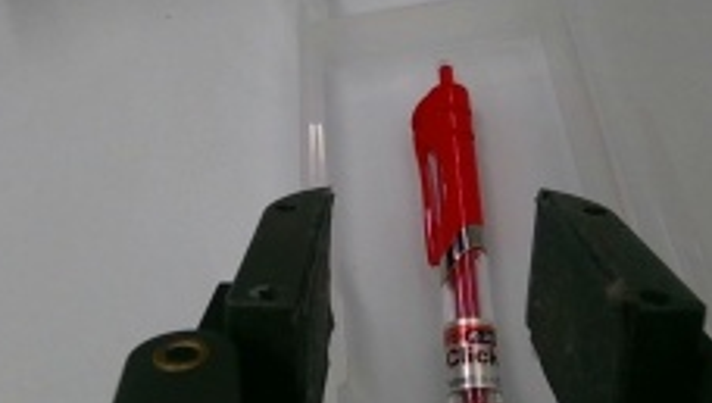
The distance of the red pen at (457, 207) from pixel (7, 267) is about 12.8 cm.
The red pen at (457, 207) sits 16.2 cm from the camera.
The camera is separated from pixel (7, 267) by 19.3 cm.
